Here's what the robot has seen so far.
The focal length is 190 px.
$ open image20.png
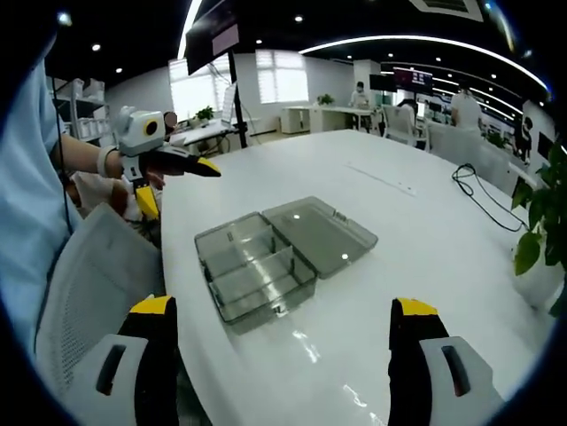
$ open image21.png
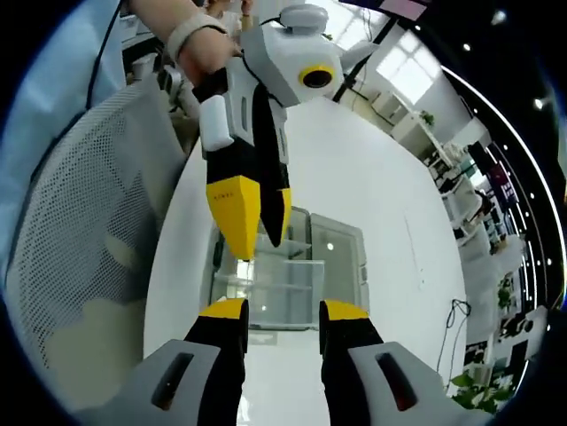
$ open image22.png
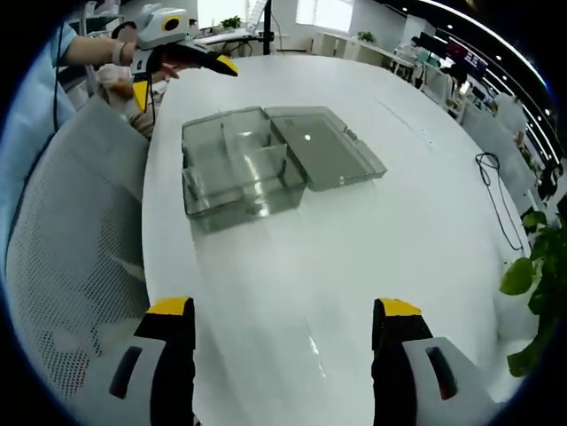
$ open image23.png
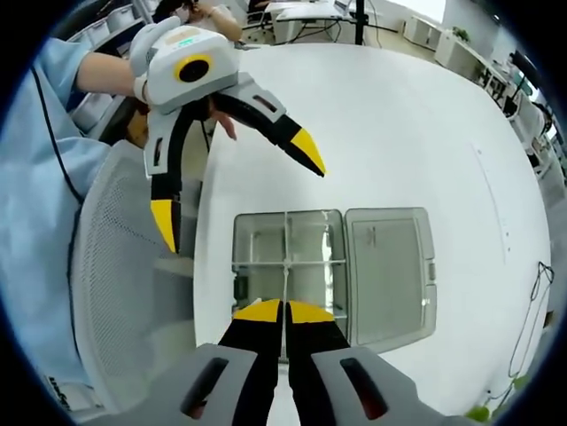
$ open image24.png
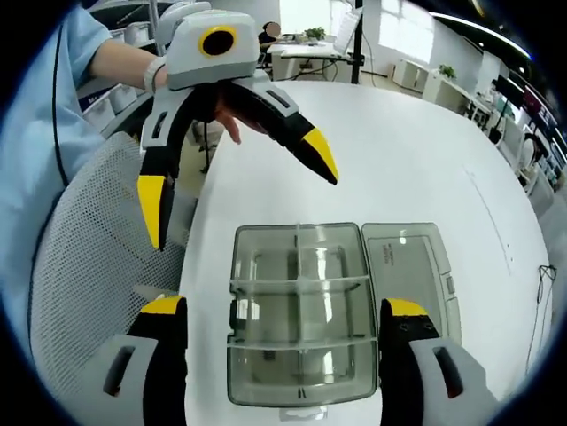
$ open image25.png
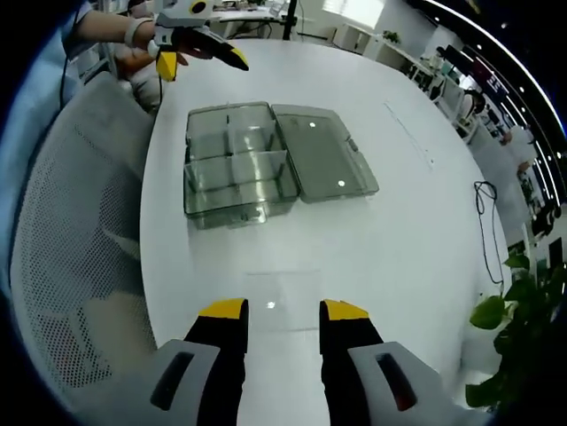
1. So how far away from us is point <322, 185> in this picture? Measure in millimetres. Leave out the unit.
217
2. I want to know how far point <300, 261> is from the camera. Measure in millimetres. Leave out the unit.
205
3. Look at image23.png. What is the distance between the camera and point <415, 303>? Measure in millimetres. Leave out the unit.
163
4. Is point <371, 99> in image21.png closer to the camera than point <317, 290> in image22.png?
no
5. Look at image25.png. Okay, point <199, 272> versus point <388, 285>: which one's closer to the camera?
point <199, 272>
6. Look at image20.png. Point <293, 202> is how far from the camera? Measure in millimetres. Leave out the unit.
345
